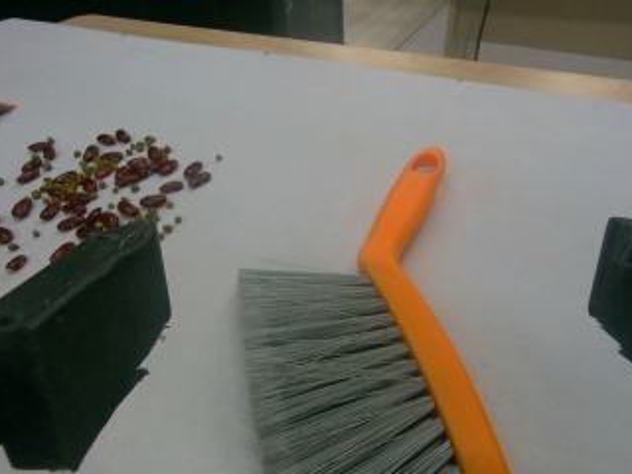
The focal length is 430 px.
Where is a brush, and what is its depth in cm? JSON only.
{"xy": [366, 401], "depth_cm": 15.9}
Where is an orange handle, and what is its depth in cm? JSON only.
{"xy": [471, 435], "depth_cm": 14.7}
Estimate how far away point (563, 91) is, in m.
0.397
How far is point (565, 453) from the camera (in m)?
0.150
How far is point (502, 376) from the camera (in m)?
0.173
